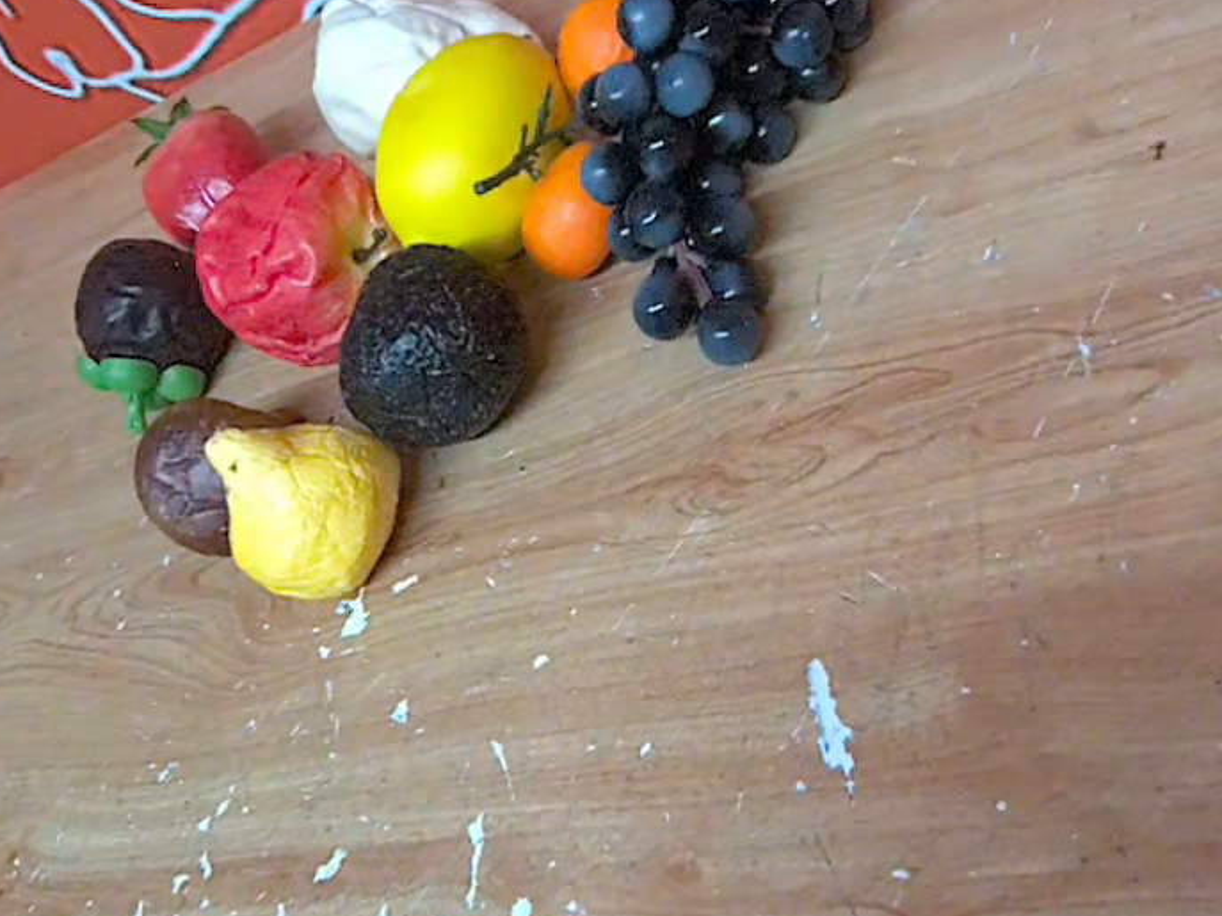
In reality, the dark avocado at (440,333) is 5.5 cm wide.
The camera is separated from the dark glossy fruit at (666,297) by 34.6 cm.
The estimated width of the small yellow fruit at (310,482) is 5.0 cm.
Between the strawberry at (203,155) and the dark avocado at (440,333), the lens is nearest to the dark avocado.
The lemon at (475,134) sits 40.0 cm from the camera.
